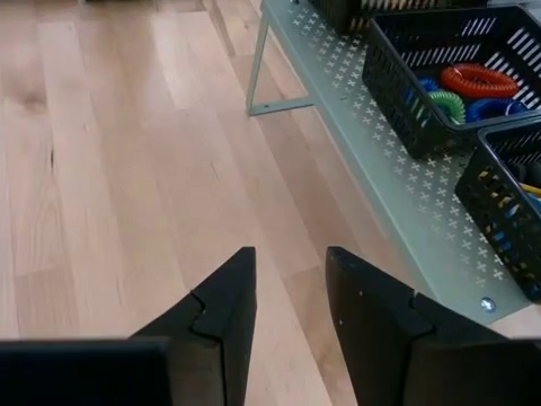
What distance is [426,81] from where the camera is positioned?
0.983 ft

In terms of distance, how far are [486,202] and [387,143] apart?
7.8cm

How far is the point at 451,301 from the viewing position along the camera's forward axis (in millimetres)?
220

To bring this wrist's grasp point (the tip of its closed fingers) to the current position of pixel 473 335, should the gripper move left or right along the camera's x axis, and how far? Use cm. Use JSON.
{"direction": "right", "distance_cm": 2.5}

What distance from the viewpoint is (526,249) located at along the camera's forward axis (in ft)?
0.71

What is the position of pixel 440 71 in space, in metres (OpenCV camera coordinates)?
(0.151, -0.117, 0.330)

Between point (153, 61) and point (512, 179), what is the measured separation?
1.430ft

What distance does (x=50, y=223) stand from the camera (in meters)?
0.35

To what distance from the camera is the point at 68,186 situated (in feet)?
1.22

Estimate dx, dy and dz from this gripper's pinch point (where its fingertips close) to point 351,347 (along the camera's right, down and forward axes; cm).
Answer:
(1.1, 1.6, -2.2)

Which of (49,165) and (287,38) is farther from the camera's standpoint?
(49,165)

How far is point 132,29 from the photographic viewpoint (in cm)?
50.4

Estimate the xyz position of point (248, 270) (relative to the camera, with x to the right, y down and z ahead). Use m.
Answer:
(-0.005, 0.016, 0.086)

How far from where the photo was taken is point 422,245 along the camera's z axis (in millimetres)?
237

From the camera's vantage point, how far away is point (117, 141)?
1.348 ft

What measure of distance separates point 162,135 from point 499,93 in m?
0.34

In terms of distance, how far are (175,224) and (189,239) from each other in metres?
0.02

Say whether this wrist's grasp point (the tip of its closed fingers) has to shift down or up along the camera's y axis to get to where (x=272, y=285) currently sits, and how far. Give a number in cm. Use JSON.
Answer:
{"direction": "down", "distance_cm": 6.4}

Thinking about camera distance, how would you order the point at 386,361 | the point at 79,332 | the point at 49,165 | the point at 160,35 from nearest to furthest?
the point at 386,361, the point at 79,332, the point at 49,165, the point at 160,35

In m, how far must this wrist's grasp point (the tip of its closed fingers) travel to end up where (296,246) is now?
0.28

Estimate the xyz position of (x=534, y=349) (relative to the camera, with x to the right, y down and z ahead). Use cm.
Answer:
(2.7, 1.5, 3.8)

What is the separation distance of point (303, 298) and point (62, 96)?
0.36m

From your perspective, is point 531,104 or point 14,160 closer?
point 531,104

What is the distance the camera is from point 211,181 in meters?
0.41

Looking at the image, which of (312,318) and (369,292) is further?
(312,318)

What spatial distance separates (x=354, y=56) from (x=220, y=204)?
7.75 inches

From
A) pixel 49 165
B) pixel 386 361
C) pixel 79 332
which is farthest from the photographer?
pixel 49 165
